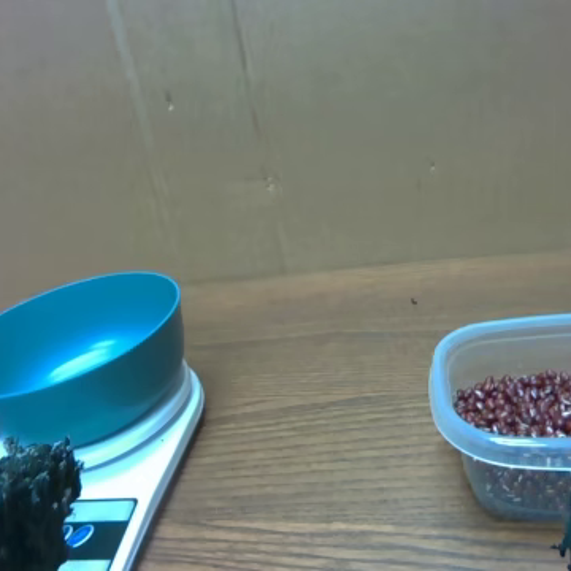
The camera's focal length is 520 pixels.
gripper to the blue bowl @ <59, 338>: go left or go right? left
How long is a straight line from the fingertips to the white scale @ <130, 460>? A rough figure will do. 12 inches
Looking down the gripper's axis, how far ahead of the tips is the blue bowl @ <59, 338>? A rough figure will do. 12 inches
